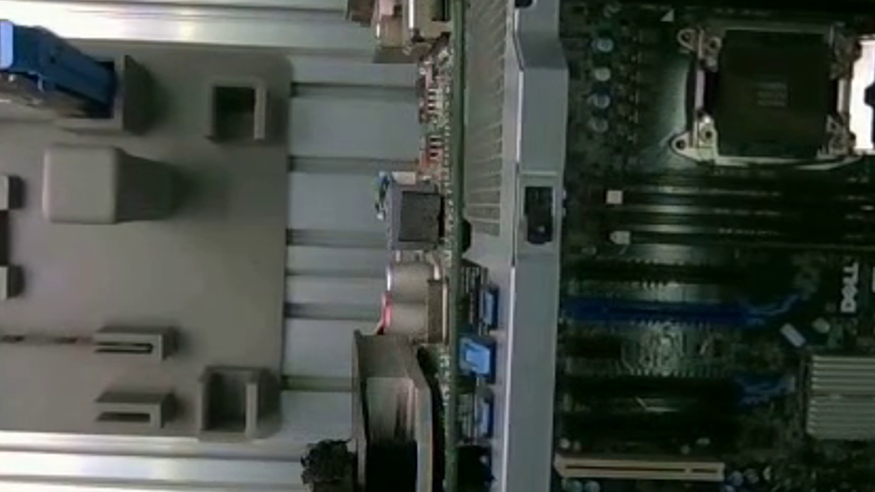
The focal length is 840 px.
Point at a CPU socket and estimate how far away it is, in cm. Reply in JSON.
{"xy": [763, 96], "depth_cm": 43.2}
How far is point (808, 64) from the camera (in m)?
0.431
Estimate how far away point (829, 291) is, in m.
0.438
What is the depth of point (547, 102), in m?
0.283
